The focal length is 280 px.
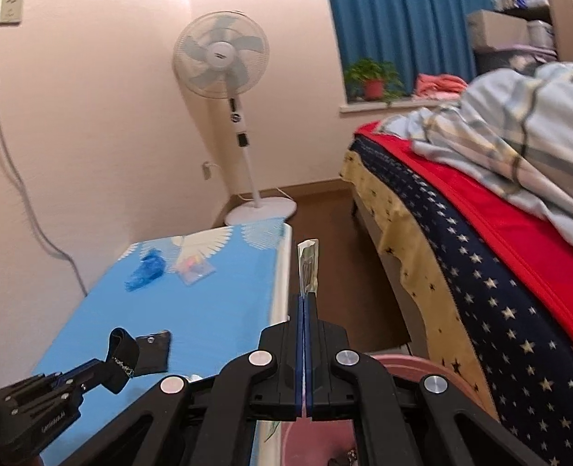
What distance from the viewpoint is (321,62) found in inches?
53.06

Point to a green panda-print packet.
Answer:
(308, 271)

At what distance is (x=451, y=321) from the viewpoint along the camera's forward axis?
1.036 feet

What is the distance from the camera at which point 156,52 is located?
35.56 inches

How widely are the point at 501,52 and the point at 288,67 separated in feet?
5.460

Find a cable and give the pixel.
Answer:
(3,151)

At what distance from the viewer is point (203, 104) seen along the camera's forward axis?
4.677ft

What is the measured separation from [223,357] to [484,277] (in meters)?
0.329

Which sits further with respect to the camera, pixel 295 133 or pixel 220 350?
pixel 295 133

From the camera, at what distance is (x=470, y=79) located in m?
1.747

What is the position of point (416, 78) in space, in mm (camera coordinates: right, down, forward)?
(1000, -1212, 1805)

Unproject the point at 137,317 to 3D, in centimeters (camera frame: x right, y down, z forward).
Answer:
(-27.5, 15.4, 45.3)

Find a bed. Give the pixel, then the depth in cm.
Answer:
(510,255), 22.4 cm

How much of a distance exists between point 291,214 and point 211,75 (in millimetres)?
818

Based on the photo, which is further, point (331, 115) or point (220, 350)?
point (331, 115)

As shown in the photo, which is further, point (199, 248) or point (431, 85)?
point (431, 85)

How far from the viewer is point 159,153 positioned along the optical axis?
3.130ft

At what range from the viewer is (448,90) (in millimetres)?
1394

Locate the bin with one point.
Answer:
(303, 448)

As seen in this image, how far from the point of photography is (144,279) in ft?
1.814

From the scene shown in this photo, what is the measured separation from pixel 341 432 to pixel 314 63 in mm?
1592
